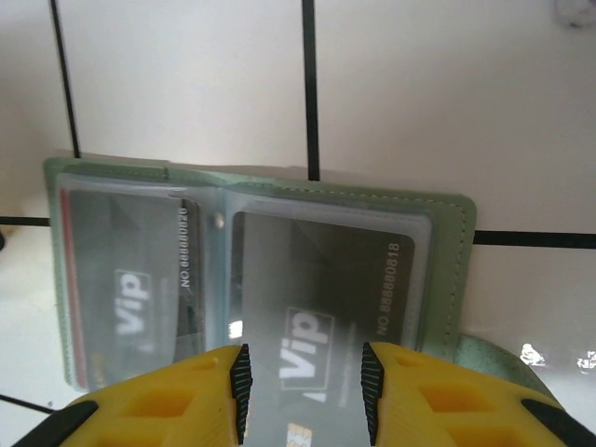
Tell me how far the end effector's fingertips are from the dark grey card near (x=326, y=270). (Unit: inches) 1.1 in
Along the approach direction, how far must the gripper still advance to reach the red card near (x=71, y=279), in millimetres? 52 mm
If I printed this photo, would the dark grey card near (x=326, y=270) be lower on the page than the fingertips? no
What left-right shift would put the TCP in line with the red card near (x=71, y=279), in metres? left 0.092 m
